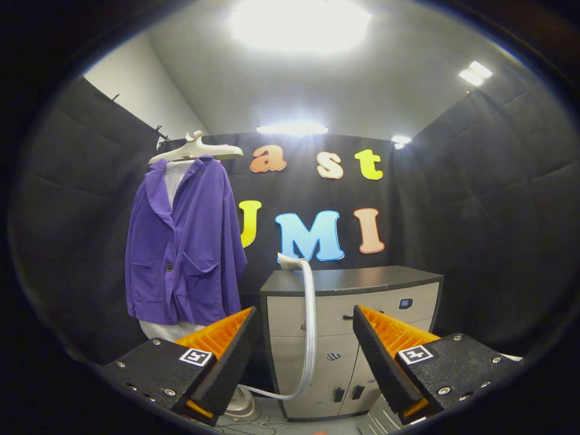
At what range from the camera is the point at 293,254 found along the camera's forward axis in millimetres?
995

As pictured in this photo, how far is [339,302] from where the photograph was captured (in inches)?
17.79

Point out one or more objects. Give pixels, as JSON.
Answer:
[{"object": "pale hanger", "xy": [195, 148]}]

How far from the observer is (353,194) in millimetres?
1097

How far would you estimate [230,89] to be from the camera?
6.674 feet

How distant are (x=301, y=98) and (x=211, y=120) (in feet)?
5.015

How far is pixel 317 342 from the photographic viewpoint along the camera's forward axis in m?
0.423

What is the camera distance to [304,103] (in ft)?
7.850

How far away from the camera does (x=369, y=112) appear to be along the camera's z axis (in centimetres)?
240.7

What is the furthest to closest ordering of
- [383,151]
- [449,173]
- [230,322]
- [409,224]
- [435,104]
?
1. [435,104]
2. [383,151]
3. [409,224]
4. [449,173]
5. [230,322]

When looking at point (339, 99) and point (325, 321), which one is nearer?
point (325, 321)

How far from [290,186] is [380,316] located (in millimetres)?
1065

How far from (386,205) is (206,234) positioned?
0.983m

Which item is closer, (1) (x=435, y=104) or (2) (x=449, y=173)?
(2) (x=449, y=173)

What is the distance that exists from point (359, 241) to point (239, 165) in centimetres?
89.4

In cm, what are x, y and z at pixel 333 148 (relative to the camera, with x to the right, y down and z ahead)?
(28.2, -52.5, 122.0)

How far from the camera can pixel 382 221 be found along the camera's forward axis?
103.6cm

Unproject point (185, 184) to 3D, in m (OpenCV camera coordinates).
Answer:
(-0.317, -0.116, 0.532)
